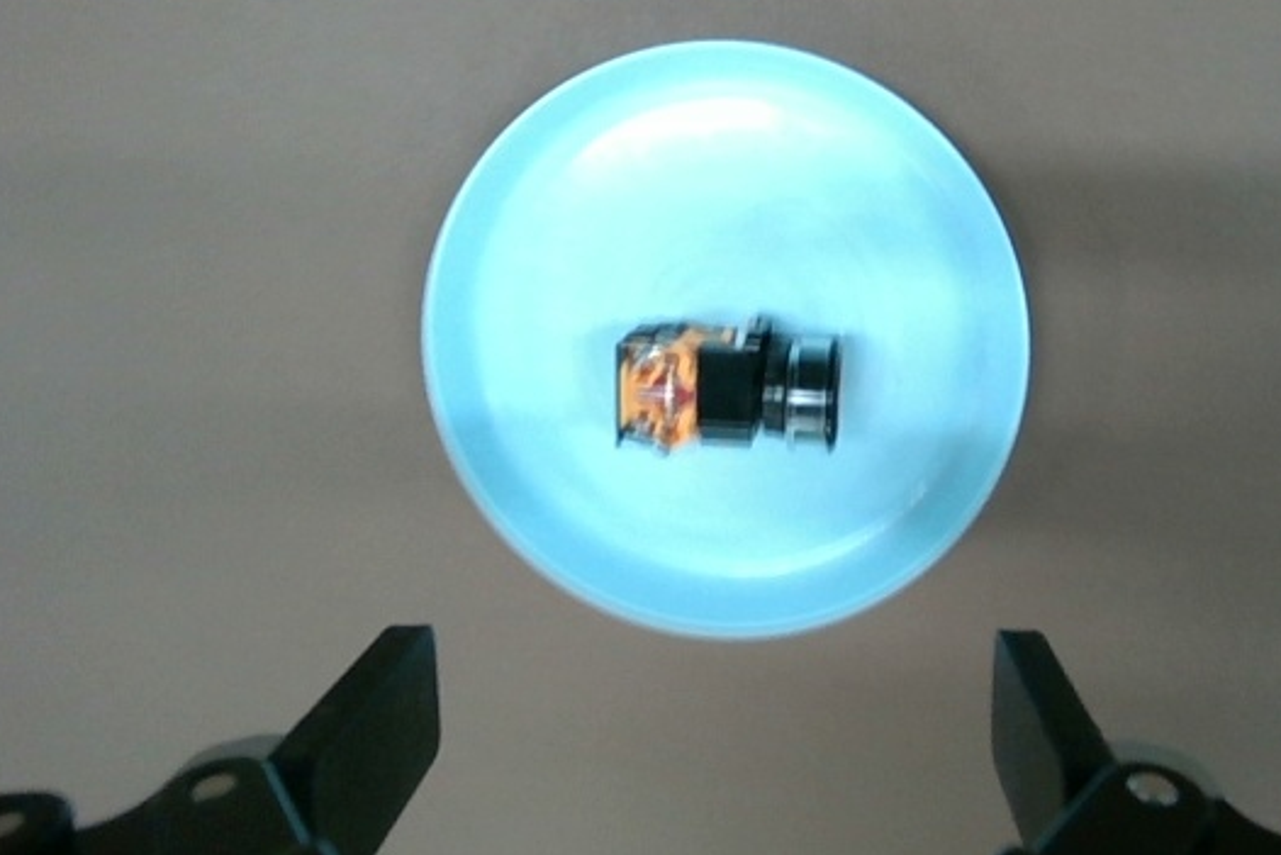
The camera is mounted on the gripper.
(1) 320 millimetres wide hole, the blue plate at column 705, row 181 pass or not
(yes/no)
Solution: yes
(2) How much distance separates the camera from the blue plate at column 705, row 181 in millimeters? Roughly is fine. Don't use digits.
Solution: two hundred eighty-eight millimetres
